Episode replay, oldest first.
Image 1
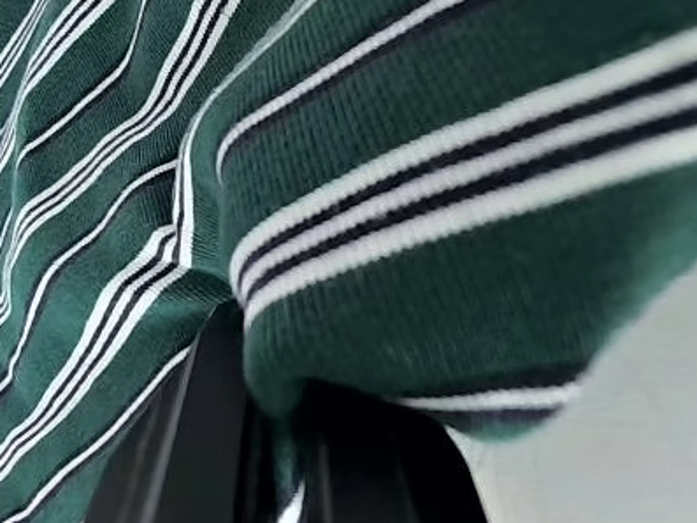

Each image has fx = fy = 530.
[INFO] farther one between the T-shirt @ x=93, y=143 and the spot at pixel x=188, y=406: T-shirt @ x=93, y=143
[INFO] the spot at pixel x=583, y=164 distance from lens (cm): 6.2
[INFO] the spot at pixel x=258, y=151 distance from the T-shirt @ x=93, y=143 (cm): 7.6
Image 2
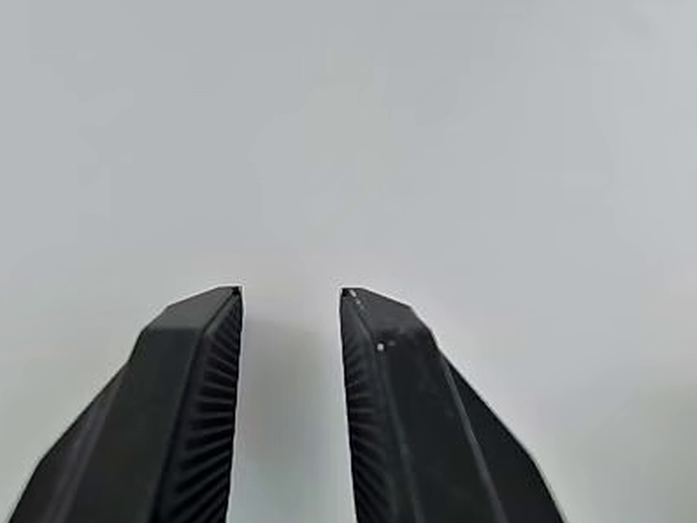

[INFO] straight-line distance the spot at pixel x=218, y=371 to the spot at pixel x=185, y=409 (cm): 1.2
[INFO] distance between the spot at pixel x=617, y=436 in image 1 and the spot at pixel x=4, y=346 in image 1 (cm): 14.2
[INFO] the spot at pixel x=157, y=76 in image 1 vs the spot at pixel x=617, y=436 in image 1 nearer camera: spot at pixel x=617, y=436 in image 1
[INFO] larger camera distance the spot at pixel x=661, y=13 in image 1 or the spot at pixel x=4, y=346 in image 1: spot at pixel x=4, y=346 in image 1
